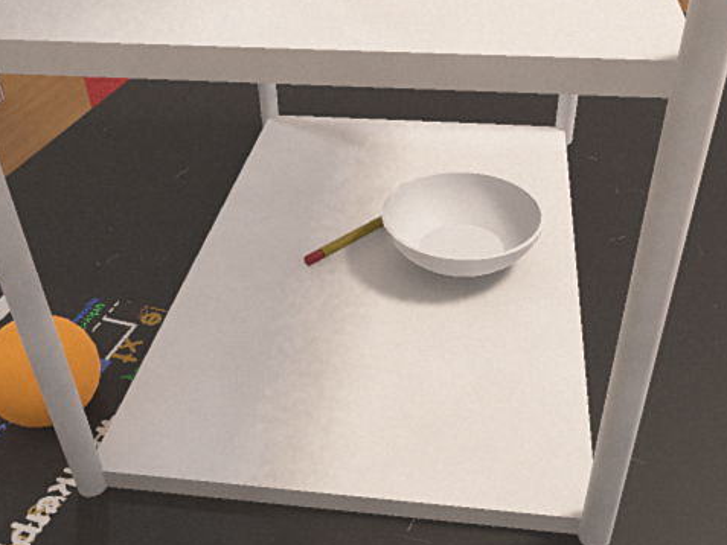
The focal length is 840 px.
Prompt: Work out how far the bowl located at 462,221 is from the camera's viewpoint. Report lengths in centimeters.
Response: The z-distance from the camera to the bowl located at 462,221 is 67.3 cm.

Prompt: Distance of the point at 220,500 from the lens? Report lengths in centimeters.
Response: Looking through the camera, the point at 220,500 is about 48.5 cm away.

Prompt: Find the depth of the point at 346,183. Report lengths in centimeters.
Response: In this image, the depth of the point at 346,183 is roughly 73.6 cm.

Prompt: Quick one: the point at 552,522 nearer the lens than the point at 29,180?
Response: yes

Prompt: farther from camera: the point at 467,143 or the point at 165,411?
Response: Of the point at 467,143 and the point at 165,411, the more distant from the viewpoint is the point at 467,143.

